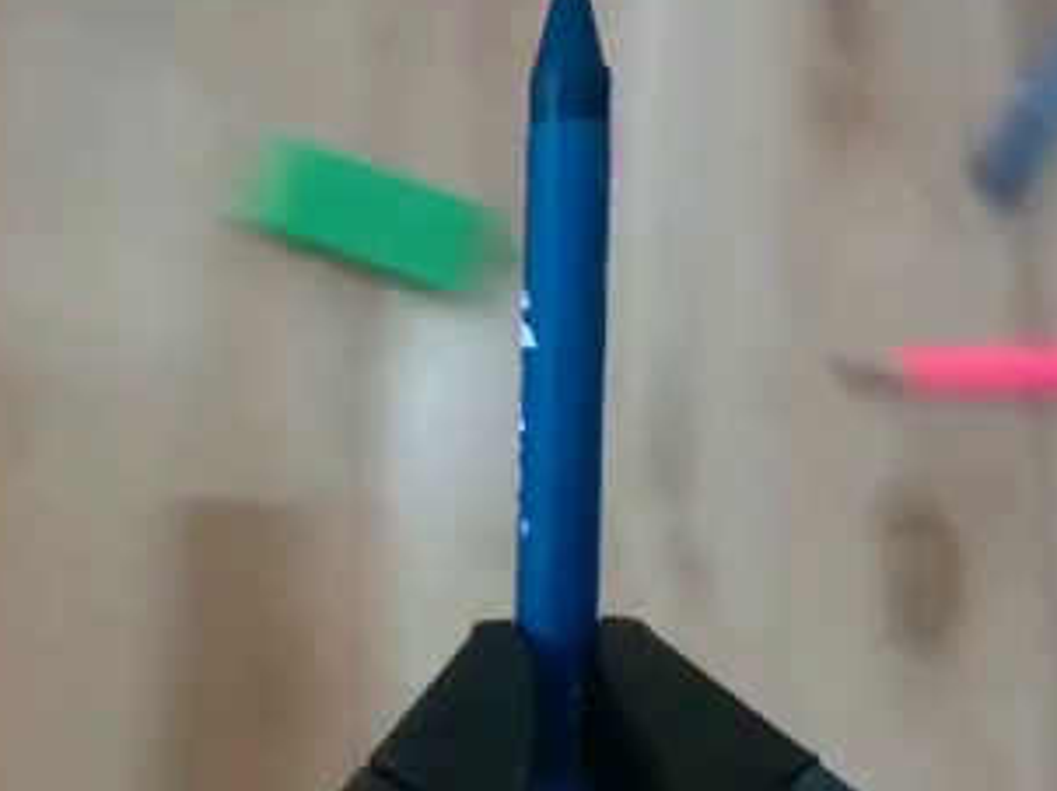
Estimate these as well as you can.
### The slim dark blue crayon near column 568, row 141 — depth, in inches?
3.6 inches.

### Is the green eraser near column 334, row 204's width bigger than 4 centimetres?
Nope.

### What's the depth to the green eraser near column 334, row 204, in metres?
0.234 metres.

